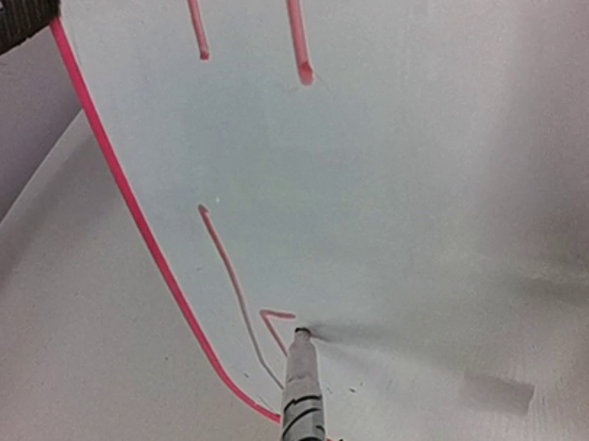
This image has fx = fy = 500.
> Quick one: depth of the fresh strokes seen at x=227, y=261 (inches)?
5.8
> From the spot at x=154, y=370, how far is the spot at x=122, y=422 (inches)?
1.6
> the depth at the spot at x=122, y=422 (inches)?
10.8
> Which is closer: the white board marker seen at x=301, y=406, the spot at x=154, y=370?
white board marker seen at x=301, y=406
